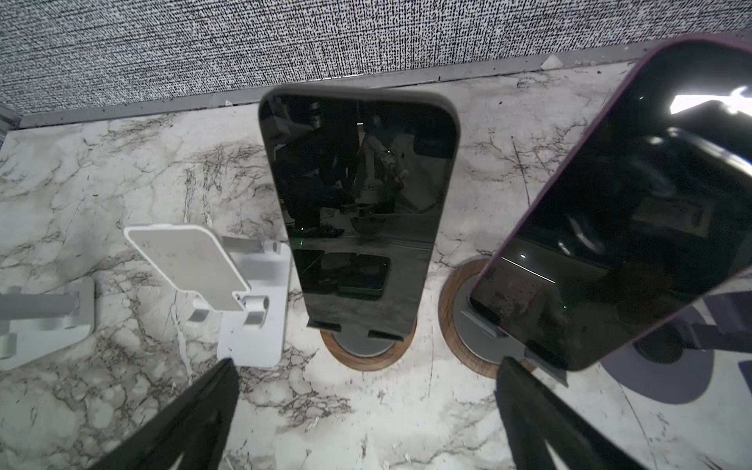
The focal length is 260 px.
With x growing to the right, is centre_x minus the phone at (633,232)'s x greater than zero?

no

Were the photo reflected across its horizontal midline, where would the white stand at (233,271) end up, left or right?

left

